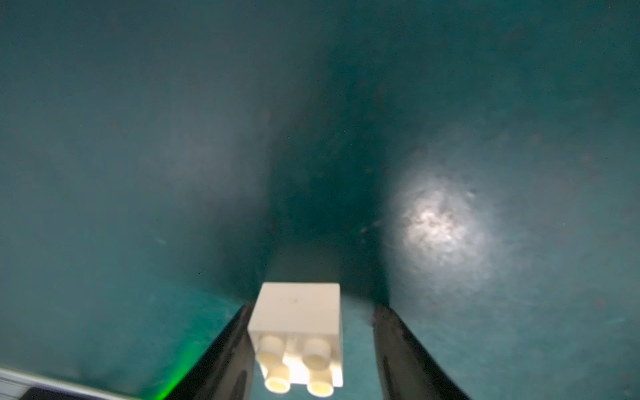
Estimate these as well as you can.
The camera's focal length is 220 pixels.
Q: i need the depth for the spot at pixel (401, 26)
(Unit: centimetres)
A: 5.2 cm
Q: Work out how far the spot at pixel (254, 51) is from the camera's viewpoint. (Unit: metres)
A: 0.058 m
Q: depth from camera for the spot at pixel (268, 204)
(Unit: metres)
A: 0.077 m
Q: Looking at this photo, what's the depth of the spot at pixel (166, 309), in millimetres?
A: 106 mm
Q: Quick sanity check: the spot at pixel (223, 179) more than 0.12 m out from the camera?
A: no
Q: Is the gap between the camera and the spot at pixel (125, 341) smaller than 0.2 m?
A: yes
